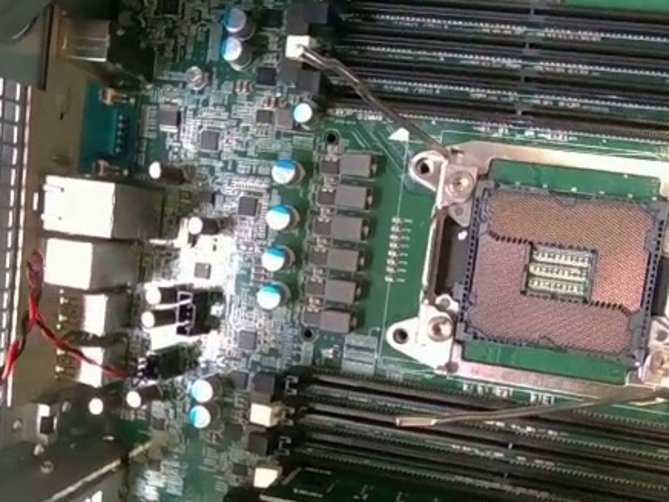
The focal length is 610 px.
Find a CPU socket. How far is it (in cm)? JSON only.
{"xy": [562, 287], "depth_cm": 19.5}
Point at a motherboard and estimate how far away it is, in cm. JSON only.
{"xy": [559, 223], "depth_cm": 19.3}
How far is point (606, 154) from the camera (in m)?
0.191
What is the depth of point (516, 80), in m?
0.191
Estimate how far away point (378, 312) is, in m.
0.206
